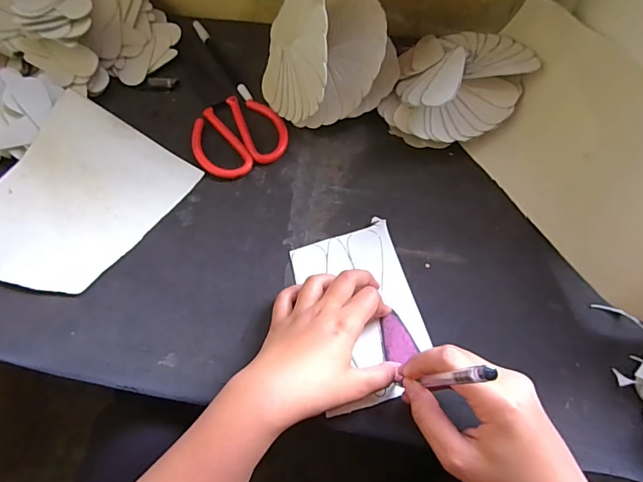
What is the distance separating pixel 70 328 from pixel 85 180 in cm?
15.6

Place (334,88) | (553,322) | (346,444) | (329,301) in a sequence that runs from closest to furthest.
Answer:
(329,301) → (553,322) → (334,88) → (346,444)

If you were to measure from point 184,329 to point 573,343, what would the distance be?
0.335 metres

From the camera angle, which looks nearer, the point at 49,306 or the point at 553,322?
the point at 49,306

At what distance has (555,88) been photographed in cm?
41.1

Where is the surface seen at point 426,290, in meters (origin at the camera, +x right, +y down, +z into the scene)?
(0.093, 0.046, 0.385)

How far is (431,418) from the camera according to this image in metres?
0.279

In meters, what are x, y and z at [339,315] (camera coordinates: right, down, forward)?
(0.013, 0.057, 0.320)

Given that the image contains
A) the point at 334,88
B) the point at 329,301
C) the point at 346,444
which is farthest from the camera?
the point at 346,444

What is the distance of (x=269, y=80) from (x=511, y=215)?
288 millimetres

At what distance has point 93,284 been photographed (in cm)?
35.2

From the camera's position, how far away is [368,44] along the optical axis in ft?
1.322

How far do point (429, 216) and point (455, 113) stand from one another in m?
0.109

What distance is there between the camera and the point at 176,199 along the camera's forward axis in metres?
0.406

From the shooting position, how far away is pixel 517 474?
0.818 ft

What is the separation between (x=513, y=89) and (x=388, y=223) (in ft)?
0.615

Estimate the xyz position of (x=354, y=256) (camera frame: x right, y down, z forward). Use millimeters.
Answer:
(29, 15, 396)

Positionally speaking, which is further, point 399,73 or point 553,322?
point 399,73

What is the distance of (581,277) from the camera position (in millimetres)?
389

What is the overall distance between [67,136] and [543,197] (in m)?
0.481

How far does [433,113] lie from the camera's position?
0.431 meters

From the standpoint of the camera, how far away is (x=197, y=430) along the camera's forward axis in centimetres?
28.0

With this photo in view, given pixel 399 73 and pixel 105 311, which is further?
pixel 399 73
